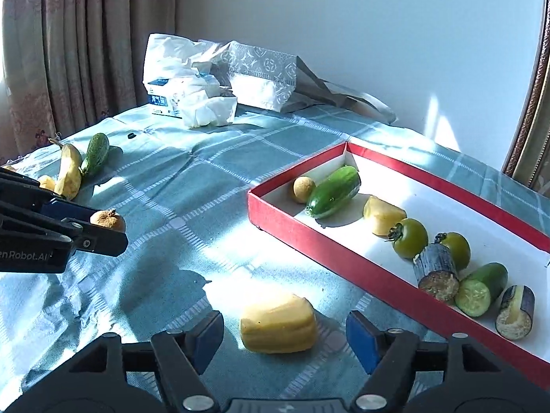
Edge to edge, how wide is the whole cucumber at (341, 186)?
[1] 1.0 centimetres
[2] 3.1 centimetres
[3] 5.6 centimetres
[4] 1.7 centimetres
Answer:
2
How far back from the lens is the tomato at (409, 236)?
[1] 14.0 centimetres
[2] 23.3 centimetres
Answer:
2
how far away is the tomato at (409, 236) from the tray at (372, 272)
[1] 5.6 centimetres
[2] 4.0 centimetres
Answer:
1
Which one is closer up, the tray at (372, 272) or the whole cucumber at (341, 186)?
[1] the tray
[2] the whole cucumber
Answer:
1
